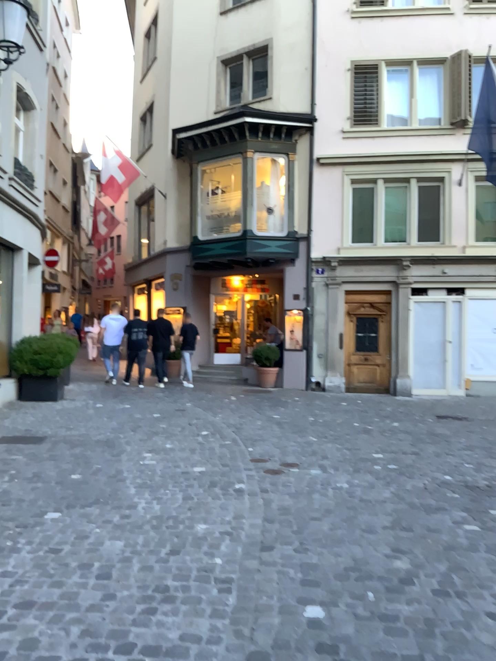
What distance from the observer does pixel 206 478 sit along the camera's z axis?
16.4 ft

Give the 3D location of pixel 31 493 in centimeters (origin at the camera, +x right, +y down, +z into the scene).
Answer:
(-168, 132, 434)

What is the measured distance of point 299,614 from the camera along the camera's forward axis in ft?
8.36

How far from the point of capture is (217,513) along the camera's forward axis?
13.1 ft

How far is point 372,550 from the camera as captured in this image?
10.9 feet

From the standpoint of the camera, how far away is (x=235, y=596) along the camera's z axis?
2.72 m

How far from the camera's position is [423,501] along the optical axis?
4.32 m

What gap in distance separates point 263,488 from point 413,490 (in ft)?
4.07

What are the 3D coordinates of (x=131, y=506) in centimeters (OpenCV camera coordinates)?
(-84, 134, 409)

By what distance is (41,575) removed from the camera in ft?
9.51

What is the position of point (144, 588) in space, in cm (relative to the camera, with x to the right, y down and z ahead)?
(-51, 132, 277)

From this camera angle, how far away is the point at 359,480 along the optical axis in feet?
16.3

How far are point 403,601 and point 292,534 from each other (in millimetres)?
1033

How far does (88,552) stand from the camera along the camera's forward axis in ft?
10.5
